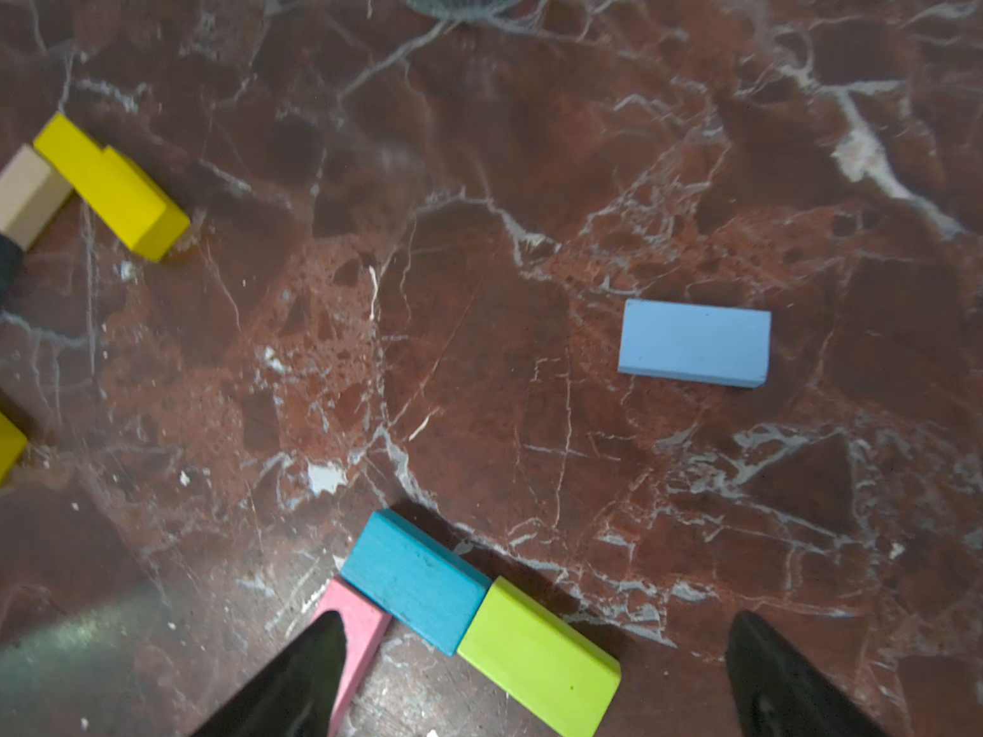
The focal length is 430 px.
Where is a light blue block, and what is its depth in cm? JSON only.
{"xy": [696, 342], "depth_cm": 18.4}
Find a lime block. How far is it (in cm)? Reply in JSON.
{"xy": [537, 657], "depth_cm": 17.2}
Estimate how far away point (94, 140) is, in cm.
26.9
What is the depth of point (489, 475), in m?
0.201
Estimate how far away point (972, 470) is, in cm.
17.5
